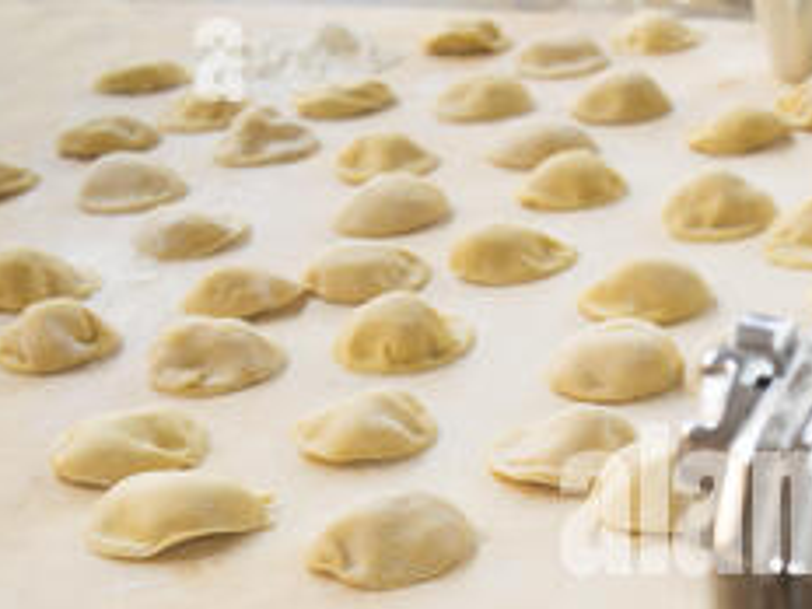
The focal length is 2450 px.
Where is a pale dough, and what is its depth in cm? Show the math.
Location: (169, 512)
Endpoints: (89, 526), (271, 498)
Size in pixels = √((271 − 89)² + (526 − 498)²) = 184 px
True size ≈ 7.2 cm
Distance from the camera = focal length × true size ÷ size in pixels = 2450 × 7.2 ÷ 184 = 95.9 cm
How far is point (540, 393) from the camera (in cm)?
105.3
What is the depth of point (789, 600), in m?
0.686
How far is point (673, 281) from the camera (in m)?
1.107
